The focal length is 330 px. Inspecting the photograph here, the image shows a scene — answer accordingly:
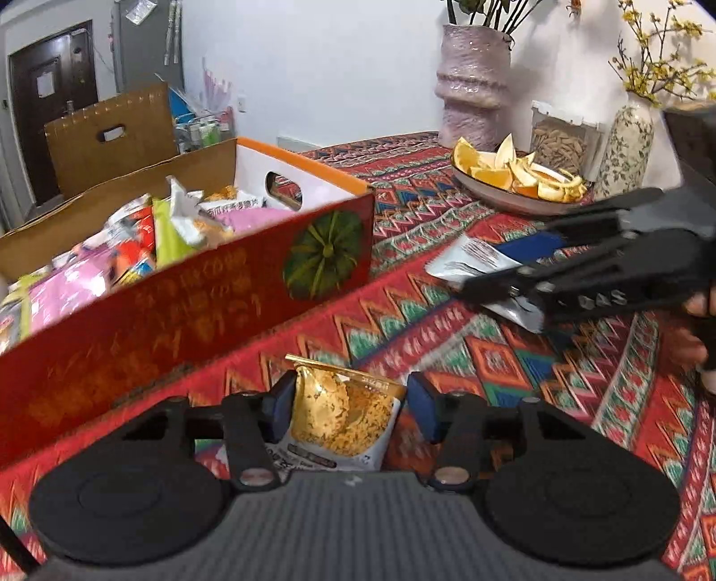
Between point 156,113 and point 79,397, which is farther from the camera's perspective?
point 156,113

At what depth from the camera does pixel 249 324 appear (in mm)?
185

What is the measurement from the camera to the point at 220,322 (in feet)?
0.556

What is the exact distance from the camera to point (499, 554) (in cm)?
3.7

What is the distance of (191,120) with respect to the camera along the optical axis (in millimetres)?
1475

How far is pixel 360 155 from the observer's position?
0.486m

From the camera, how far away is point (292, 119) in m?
1.160

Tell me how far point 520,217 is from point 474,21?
1.232ft

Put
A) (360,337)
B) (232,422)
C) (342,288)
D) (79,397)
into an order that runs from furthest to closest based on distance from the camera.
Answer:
1. (342,288)
2. (360,337)
3. (79,397)
4. (232,422)

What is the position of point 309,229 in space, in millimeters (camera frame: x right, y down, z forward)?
(-25, -37, 177)

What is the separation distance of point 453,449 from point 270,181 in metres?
0.290

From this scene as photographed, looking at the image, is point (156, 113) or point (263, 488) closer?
point (263, 488)

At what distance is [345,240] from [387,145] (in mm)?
412

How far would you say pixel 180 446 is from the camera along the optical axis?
0.067 metres

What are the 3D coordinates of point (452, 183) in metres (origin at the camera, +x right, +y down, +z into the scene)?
(0.124, -0.147, 0.401)

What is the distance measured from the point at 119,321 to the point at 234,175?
264 millimetres

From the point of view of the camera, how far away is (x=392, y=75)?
74.4 centimetres

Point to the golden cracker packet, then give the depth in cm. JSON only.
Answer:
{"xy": [343, 414], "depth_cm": 13.2}
